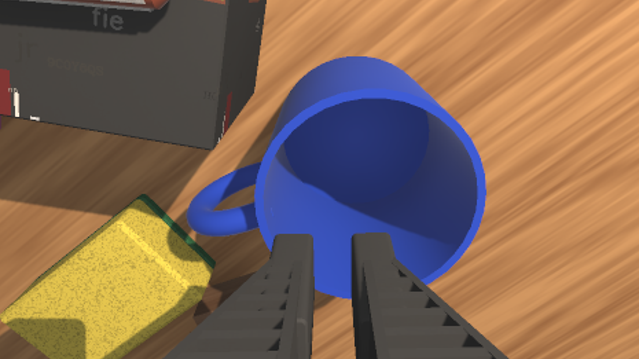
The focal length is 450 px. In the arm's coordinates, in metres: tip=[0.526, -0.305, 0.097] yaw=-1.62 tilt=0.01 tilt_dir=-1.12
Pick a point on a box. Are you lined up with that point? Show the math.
Box: pixel (133, 52)
Where the gripper would land: (328, 136)
Offset right in the image ≈ -0.056 m
Offset up in the image ≈ 0.053 m
Image right, in the arm's axes = (cos(yaw), sin(yaw)) = (cos(-1.62), sin(-1.62)) = (-0.049, -0.999)
Image up, in the arm's axes = (-sin(yaw), cos(yaw)) = (0.999, -0.049)
Move = offset right × image right + offset up × image up = -0.056 × (-0.049, -0.999) + 0.053 × (0.999, -0.049) = (0.056, 0.053) m
New position = tip + move = (0.526, -0.305) + (0.056, 0.053) = (0.582, -0.252) m
Length of the move = √(0.056² + 0.053²) = 0.077 m
Lined up (within 0.02 m)? 0.077 ≥ 0.02, so no
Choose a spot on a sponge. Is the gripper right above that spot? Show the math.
Sponge: pixel (111, 290)
Where the gripper would land: (328, 136)
Offset right in the image ≈ -0.108 m
Offset up in the image ≈ -0.067 m
Image right, in the arm's axes = (cos(yaw), sin(yaw)) = (cos(-1.62), sin(-1.62)) = (-0.049, -0.999)
Image up, in the arm's axes = (-sin(yaw), cos(yaw)) = (0.999, -0.049)
Move = offset right × image right + offset up × image up = -0.108 × (-0.049, -0.999) + (-0.067) × (0.999, -0.049) = (-0.062, 0.111) m
New position = tip + move = (0.526, -0.305) + (-0.062, 0.111) = (0.464, -0.194) m
Length of the move = √((-0.062)² + 0.111²) = 0.127 m
Lined up (within 0.02 m)? 0.127 ≥ 0.02, so no
